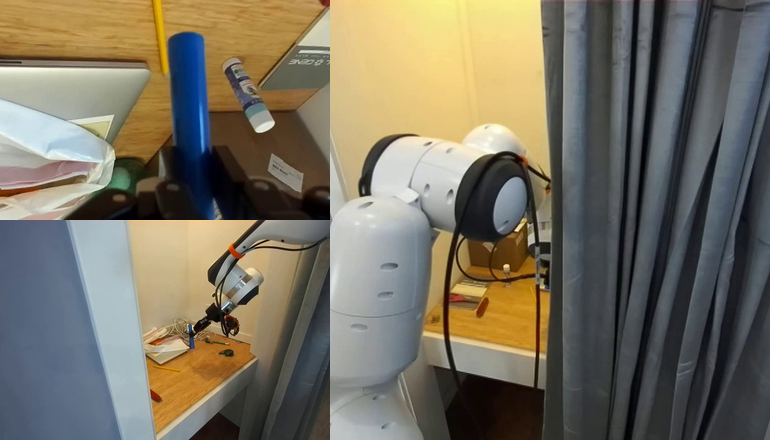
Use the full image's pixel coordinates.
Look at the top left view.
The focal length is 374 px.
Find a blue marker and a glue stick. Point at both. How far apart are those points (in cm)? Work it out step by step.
Blue marker: at (188, 89), depth ~ 16.1 cm
Glue stick: at (247, 95), depth ~ 42.3 cm
Difference in the image plane ~ 11.2 cm
Depth difference = 42.3 - 16.1 = 26.2 cm
Distance = sqrt(difference in the image plane**2 + depth difference**2) = sqrt(11.2**2 + 26.2**2) = 28.5 cm
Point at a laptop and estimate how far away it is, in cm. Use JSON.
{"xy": [64, 82], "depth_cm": 36.8}
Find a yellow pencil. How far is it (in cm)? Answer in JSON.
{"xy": [159, 21], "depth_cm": 34.7}
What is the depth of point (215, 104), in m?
0.527
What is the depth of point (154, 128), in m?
0.532
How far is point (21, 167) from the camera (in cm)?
41.7
